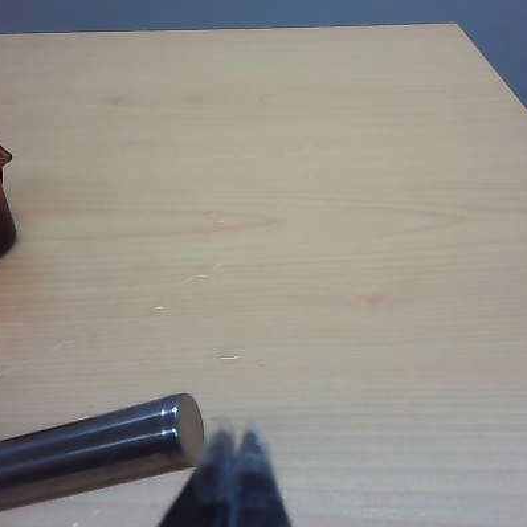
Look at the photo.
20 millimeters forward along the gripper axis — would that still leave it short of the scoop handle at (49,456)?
yes

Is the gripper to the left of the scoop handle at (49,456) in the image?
no

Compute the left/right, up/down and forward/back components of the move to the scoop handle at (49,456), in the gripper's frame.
left: 55 millimeters; down: 55 millimeters; forward: 37 millimeters

